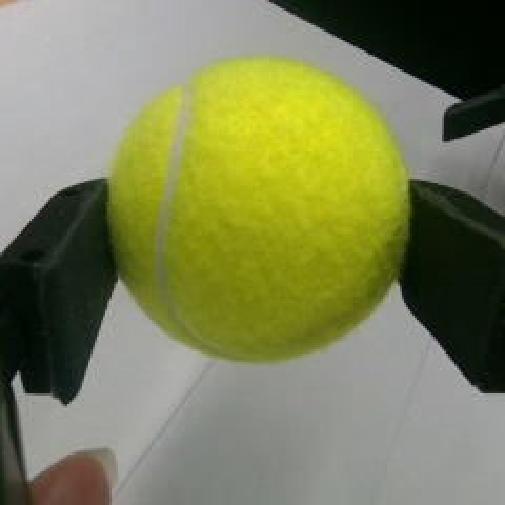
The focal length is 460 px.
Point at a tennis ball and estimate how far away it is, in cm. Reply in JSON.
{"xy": [259, 205], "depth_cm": 8.3}
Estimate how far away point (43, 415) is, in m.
0.19
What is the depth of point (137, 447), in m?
0.19
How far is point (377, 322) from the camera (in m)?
0.26
